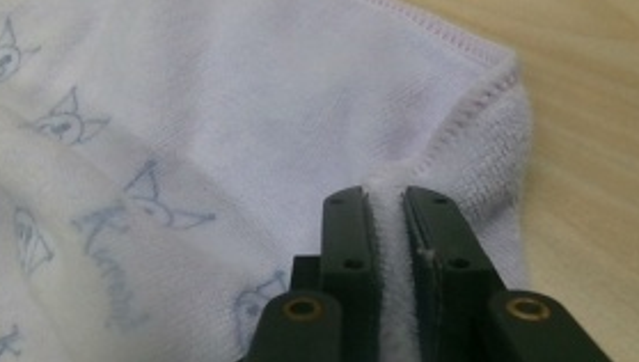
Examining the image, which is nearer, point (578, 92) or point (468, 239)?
point (468, 239)

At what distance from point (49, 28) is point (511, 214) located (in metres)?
0.181

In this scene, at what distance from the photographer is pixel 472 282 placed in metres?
0.072

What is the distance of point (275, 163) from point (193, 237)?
0.084 ft

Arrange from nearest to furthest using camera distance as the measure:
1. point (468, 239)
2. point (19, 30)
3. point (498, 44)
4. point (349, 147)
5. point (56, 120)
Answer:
point (468, 239) → point (349, 147) → point (498, 44) → point (56, 120) → point (19, 30)

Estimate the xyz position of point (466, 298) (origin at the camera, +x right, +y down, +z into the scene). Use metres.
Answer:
(0.022, 0.017, 0.072)

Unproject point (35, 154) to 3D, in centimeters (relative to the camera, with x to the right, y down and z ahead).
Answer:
(-8.4, -0.8, 15.1)

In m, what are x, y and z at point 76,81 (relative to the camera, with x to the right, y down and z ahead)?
(-0.083, -0.034, 0.174)

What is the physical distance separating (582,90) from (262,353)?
109 millimetres

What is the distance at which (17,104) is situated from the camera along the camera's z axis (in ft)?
0.584

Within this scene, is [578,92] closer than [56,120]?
Yes

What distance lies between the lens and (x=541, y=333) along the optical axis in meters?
0.060

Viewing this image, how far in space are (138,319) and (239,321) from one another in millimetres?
20

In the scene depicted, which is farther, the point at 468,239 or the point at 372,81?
the point at 372,81

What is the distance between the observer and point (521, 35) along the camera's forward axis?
139 mm

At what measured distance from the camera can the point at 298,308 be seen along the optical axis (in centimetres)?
7.0

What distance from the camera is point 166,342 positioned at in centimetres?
9.5

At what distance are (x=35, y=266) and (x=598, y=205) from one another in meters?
0.130

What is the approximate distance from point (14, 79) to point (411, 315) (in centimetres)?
17.1

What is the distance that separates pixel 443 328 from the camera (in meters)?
0.073

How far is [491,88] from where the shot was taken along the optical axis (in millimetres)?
111

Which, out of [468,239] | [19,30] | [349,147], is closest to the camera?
[468,239]

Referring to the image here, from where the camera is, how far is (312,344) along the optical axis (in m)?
0.061
